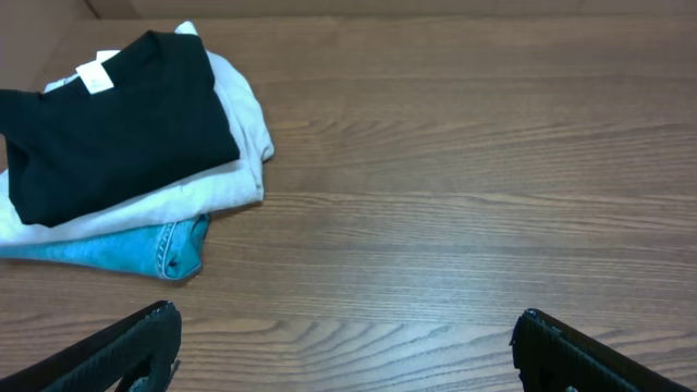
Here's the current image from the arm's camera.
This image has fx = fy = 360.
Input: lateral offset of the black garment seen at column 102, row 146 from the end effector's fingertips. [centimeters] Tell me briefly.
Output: Just about 26.0 cm to the left.
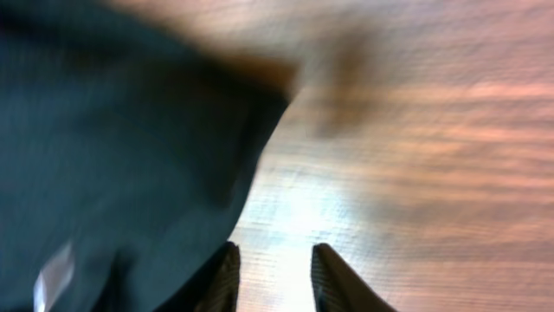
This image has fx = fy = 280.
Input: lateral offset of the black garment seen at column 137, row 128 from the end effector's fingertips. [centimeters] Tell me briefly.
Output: Just about 6.9 cm to the left.
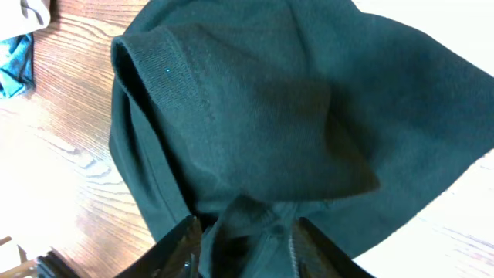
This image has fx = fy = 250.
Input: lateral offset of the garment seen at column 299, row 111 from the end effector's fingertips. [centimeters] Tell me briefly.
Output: Just about 2.7 cm to the right.
